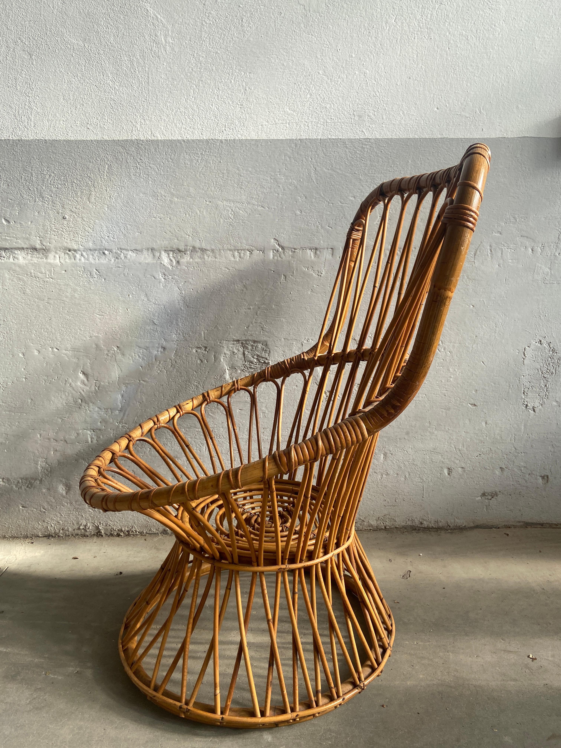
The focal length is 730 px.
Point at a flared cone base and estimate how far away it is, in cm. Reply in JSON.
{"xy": [258, 636], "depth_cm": 134.6}
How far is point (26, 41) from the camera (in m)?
1.516
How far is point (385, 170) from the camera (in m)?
1.571
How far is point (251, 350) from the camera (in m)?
1.629
